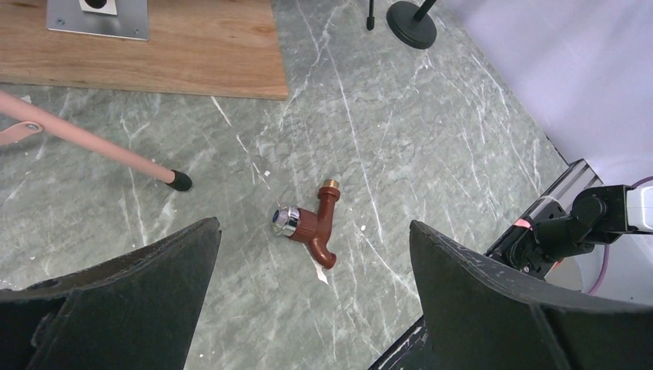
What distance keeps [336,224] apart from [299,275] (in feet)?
0.27

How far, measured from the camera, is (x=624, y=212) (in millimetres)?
427

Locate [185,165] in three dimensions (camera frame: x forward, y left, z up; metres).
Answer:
(0.379, 0.160, 0.025)

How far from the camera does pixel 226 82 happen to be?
0.43m

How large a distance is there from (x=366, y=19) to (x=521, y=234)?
46.2cm

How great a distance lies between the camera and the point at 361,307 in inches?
15.61

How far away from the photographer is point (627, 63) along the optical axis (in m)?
0.60

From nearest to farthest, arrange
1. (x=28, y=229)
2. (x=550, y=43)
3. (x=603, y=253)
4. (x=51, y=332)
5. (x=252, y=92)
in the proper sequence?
(x=51, y=332) < (x=28, y=229) < (x=252, y=92) < (x=603, y=253) < (x=550, y=43)

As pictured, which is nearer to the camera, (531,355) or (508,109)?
(531,355)

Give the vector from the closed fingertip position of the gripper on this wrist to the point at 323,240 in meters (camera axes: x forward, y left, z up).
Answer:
(0.236, -0.003, -0.044)

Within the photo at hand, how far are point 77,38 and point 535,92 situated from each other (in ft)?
2.74

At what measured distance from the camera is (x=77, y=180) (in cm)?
33.1

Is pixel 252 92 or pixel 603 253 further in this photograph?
pixel 603 253

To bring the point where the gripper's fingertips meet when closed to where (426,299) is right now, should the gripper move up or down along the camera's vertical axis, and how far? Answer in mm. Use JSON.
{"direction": "down", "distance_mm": 24}

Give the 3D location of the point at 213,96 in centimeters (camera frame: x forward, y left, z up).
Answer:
(42.6, 14.4, 11.6)

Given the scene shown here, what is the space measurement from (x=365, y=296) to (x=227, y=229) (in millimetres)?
182

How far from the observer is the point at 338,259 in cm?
40.8

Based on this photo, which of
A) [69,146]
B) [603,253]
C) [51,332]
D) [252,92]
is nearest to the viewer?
[51,332]

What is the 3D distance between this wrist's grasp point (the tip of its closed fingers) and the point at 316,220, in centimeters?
23.0

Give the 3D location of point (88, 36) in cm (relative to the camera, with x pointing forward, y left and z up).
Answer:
(37.8, 27.2, 17.3)

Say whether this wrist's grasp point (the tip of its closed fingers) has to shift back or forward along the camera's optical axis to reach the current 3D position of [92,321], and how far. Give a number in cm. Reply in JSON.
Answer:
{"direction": "back", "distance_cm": 8.0}

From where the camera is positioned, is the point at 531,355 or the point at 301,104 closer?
the point at 531,355

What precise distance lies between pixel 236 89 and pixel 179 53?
8.2 cm

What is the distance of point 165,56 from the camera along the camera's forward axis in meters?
0.41

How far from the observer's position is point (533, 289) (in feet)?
0.24

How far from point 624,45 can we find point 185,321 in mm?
818

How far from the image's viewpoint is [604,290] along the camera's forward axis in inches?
22.73
